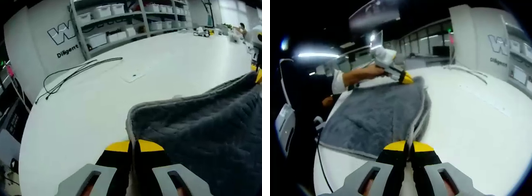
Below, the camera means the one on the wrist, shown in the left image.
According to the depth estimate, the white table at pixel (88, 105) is 9 in from the camera.
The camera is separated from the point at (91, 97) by 10 in.
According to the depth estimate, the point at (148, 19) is 102 in from the camera.
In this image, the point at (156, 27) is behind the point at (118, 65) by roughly 77 in.
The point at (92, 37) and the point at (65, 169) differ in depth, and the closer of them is the point at (65, 169).
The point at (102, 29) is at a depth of 81 in.
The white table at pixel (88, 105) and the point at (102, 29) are 101 in apart.
